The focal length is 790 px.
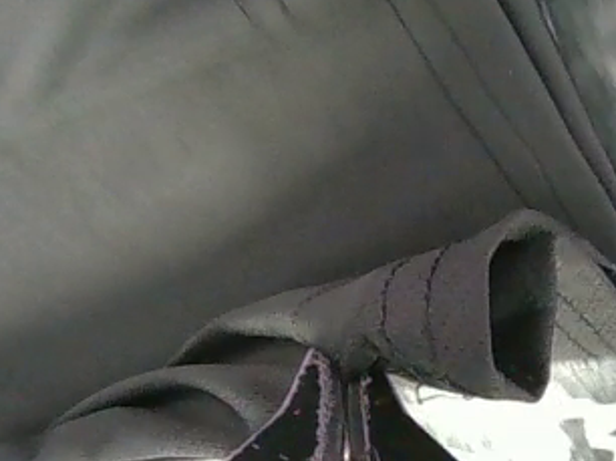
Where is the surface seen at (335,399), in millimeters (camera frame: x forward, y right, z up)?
(115, 4, -25)

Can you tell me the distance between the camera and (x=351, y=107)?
6.31 inches

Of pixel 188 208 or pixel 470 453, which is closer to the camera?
pixel 188 208

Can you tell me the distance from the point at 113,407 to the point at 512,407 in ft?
0.420

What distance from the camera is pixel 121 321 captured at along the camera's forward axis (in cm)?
22.5

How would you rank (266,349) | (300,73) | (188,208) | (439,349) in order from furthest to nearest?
(266,349) > (188,208) > (300,73) > (439,349)

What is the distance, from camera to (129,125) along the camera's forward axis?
0.174 metres

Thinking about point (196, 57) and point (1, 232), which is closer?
point (196, 57)

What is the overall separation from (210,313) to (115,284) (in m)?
0.026

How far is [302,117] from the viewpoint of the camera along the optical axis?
164 millimetres

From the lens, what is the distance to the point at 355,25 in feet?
0.483

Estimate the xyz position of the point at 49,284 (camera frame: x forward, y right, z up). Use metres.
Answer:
(0.218, -0.070, -0.015)

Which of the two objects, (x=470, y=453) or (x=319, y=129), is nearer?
(x=319, y=129)

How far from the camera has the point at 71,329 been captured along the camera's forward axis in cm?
23.1

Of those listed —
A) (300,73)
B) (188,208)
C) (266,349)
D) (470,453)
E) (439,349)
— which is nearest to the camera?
(439,349)

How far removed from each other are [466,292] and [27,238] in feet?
0.403

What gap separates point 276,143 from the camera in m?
0.170

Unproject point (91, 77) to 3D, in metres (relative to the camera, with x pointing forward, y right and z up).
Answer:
(0.166, -0.044, 0.031)

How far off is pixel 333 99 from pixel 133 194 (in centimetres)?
5.7

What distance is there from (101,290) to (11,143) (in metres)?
0.050

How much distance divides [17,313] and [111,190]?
0.213 ft

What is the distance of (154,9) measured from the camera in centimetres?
15.2

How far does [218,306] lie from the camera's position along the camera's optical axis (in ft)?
0.698
